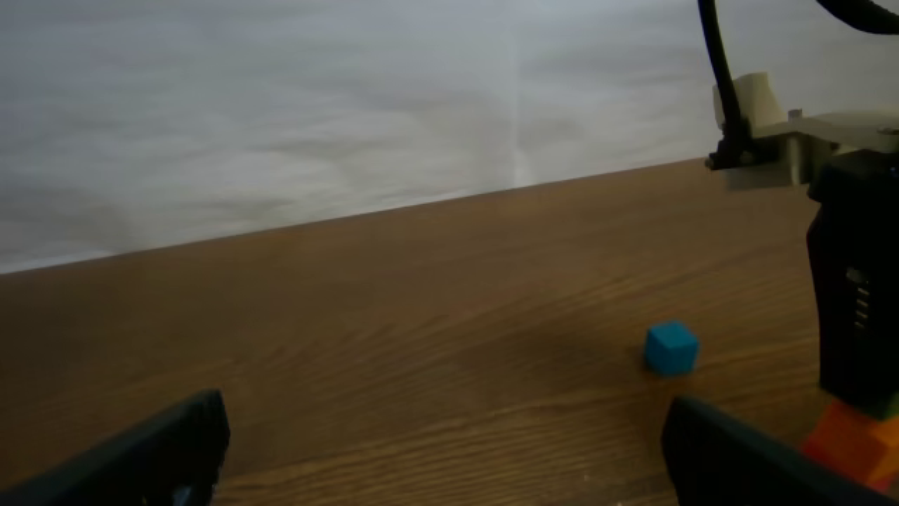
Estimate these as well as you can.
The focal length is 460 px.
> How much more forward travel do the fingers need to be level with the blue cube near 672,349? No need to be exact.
20 centimeters
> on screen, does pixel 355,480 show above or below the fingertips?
below
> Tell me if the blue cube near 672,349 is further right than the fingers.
yes
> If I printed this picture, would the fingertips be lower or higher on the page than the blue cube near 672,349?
lower
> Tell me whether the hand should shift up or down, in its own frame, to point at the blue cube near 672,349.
down
